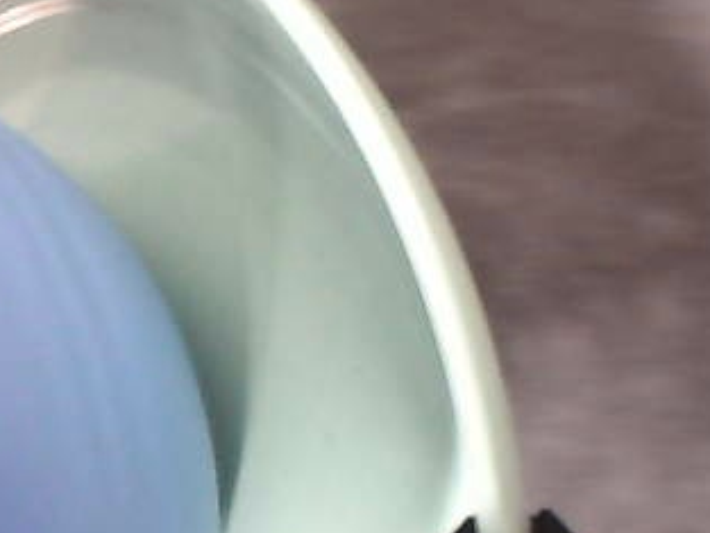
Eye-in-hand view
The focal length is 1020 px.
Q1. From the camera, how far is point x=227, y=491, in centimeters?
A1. 15.4

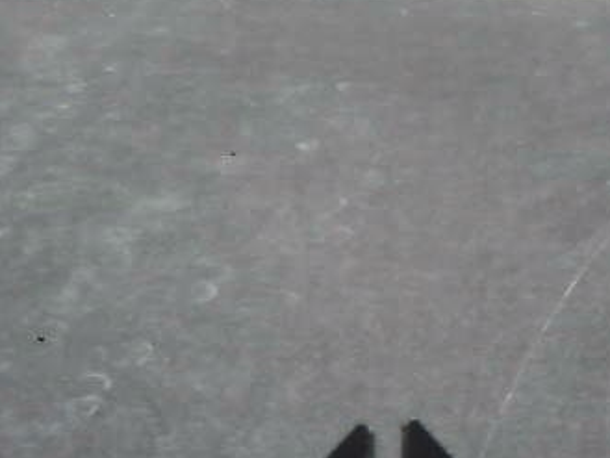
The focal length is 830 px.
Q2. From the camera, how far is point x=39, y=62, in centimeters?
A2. 58.4

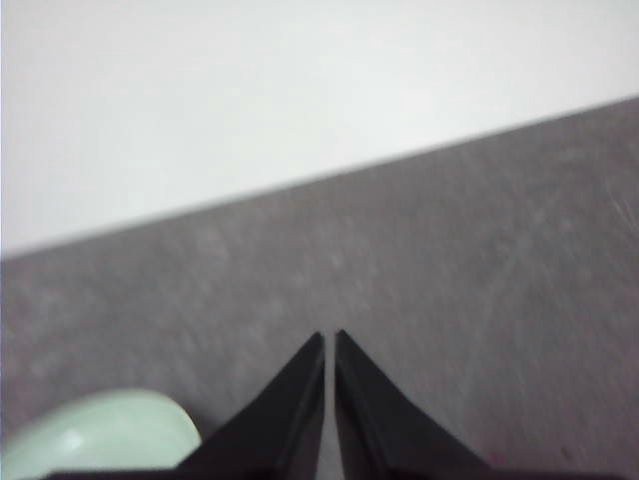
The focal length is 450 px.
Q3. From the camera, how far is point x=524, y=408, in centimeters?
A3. 27.5

